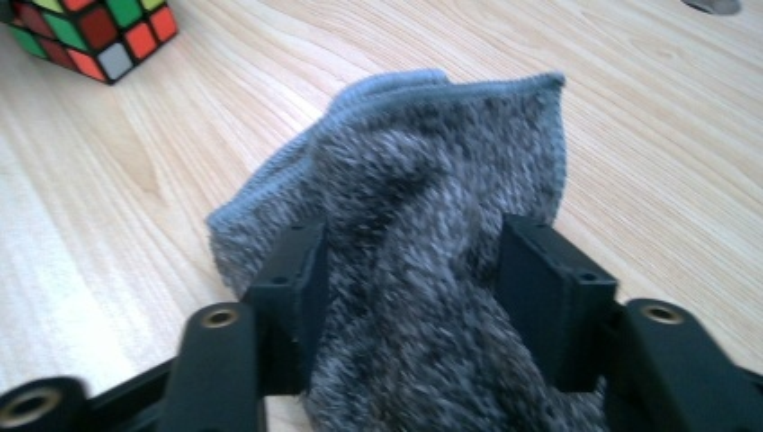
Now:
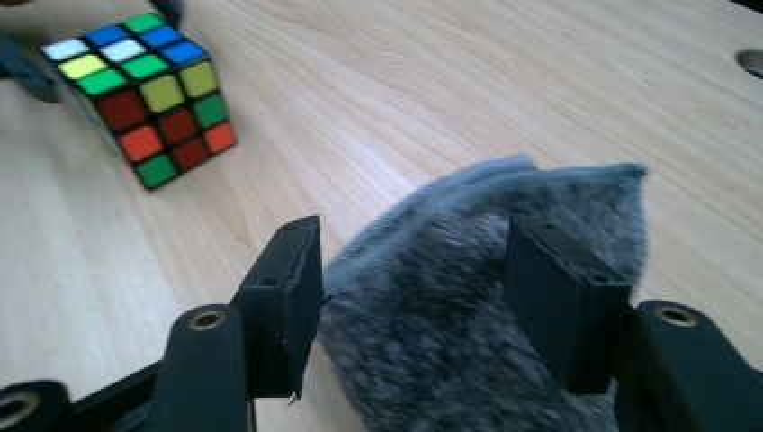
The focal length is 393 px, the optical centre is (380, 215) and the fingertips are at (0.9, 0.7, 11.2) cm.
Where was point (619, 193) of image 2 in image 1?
[539, 108]
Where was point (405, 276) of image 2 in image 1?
[307, 206]
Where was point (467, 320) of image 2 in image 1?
[376, 249]
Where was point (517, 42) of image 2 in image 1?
out of view
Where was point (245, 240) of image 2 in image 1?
[154, 191]
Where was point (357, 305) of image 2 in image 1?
[253, 240]
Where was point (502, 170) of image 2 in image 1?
[409, 82]
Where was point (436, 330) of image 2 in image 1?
[346, 263]
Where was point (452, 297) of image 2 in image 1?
[357, 225]
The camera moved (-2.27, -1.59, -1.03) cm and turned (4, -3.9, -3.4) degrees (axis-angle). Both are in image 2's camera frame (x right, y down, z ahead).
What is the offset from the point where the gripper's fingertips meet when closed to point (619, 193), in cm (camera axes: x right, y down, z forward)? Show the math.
In image 1: (539, 108)
Lens distortion: small
With the camera's turn undone = (539, 108) rotated by (-4, 3.9, 3.4) degrees = (574, 145)
Disparity in y = 145 - 193 = -48 px
Pixels from centre = 145 - 215 = -70 px
Depth = (focal length × move down - pixels from centre × move ahead) / disparity = (393 × (-1.59) - (-70) × (-1.03)) / (-48) = (-624.87 - 72.1) / (-48) = -696.97 / (-48) = 14.5 cm
Right of the camera = (x - centre x) × depth / focal length = (619 - 380) × 14.5 / 393 = 8.8 cm
Down from the camera = (y - centre y) × depth / focal length = (193 - 215) × 14.5 / 393 = -0.8 cm
Offset = (right, down, depth) - fingertips = (8.8, -0.8, 14.5) - (0.9, 0.7, 11.2) = (7.9, -1.5, 3.3) cm
Between the fingers? no
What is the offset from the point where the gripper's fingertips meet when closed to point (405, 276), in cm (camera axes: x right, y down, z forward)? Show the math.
In image 1: (307, 206)
Lens distortion: small
With the camera's turn undone = (307, 206) rotated by (-4, 3.9, 3.4) degrees = (334, 230)
Disparity in x = 334 - 405 = -71 px
Pixels from centre = 334 - 380 = -46 px
Depth = (focal length × move right - pixels from centre × move ahead) / disparity = (393 × (-2.27) - (-46) × (-1.03)) / (-71) = (-892.11 - 47.38) / (-71) = -939.49 / (-71) = 13.2 cm
Right of the camera = (x - centre x) × depth / focal length = (405 - 380) × 13.2 / 393 = 0.8 cm
Down from the camera = (y - centre y) × depth / focal length = (276 - 215) × 13.2 / 393 = 2.0 cm
Offset = (right, down, depth) - fingertips = (0.8, 2.0, 13.2) - (0.9, 0.7, 11.2) = (-0.1, 1.3, 2.0) cm
Between the fingers? no
